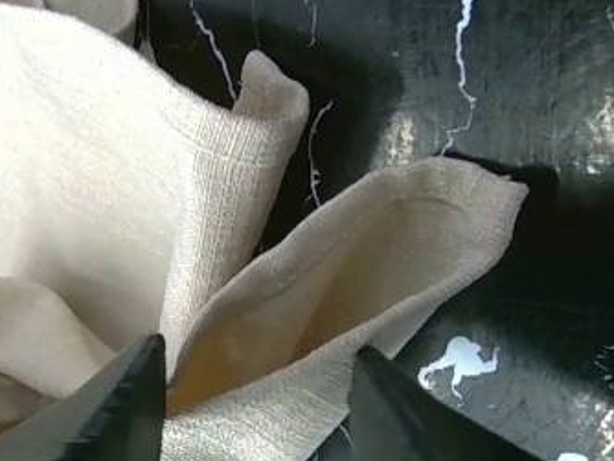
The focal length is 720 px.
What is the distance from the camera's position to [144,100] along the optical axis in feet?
0.570

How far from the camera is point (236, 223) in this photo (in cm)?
16.3

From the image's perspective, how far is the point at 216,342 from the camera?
0.518ft

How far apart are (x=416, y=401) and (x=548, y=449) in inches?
2.20

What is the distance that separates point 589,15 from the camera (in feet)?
0.403

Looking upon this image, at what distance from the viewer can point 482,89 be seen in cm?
13.9

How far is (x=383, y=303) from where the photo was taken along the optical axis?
15.8 centimetres

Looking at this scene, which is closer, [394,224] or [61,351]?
[394,224]

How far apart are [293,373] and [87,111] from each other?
0.110 metres

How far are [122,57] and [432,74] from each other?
7.3 cm

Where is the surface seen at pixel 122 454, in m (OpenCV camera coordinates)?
(-0.028, 0.034, 0.105)

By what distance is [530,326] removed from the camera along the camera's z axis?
0.144m

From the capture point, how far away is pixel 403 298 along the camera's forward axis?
0.155 m

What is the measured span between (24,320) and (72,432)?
158mm

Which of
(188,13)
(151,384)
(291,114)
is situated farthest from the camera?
(188,13)

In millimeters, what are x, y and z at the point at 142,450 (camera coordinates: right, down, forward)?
(-29, 38, 121)

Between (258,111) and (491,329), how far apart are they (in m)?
0.071

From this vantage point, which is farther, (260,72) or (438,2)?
(260,72)

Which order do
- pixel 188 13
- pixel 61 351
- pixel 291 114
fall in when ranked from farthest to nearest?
pixel 61 351, pixel 188 13, pixel 291 114

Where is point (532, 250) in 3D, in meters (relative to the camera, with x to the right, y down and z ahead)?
(0.043, 0.004, 0.140)

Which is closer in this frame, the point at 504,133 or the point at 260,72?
the point at 504,133

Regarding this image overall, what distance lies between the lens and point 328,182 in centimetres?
17.3

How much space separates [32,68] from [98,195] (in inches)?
1.72
